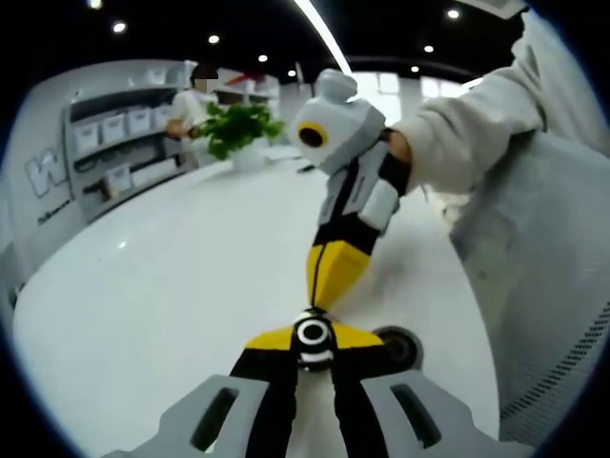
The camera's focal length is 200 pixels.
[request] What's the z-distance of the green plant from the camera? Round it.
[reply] Around 64 centimeters
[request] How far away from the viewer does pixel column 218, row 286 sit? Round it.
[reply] Around 19 centimeters
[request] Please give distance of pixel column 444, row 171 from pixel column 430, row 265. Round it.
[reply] Around 10 centimeters
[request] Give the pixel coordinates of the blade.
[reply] Not in this picture
